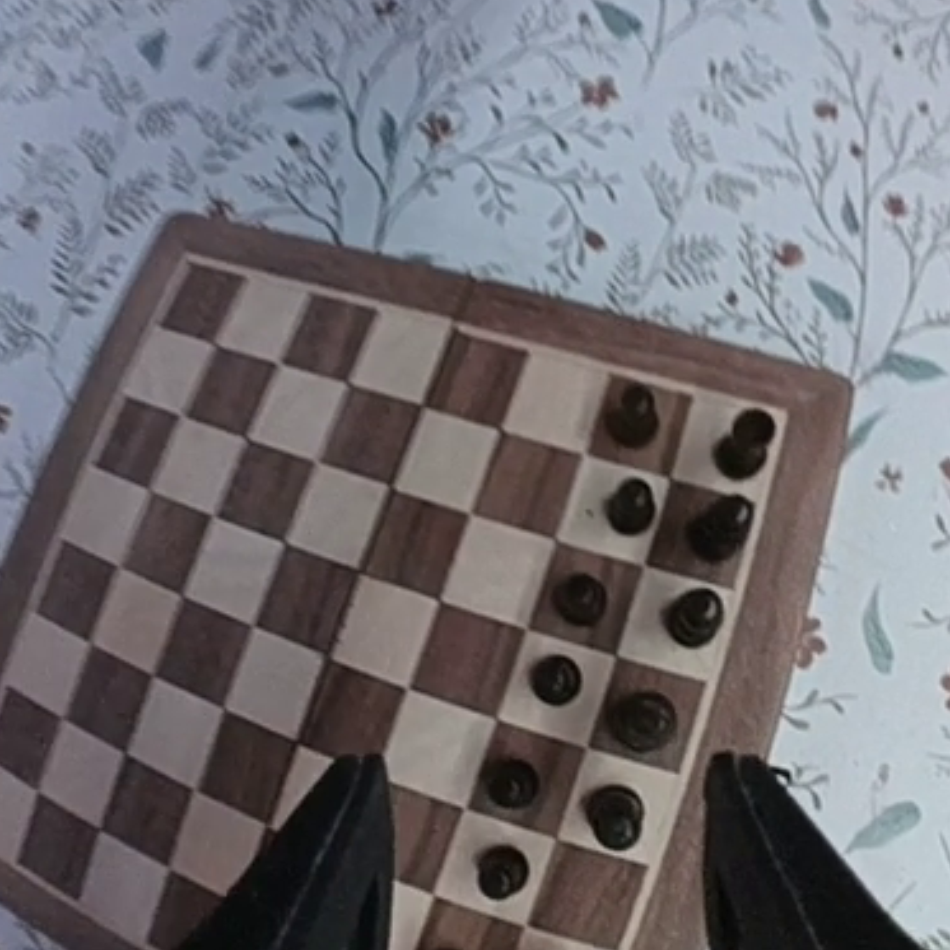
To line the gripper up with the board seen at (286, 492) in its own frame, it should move 9 cm to the left and 8 cm down.
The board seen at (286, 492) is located 22 cm from the end effector's fingertips.
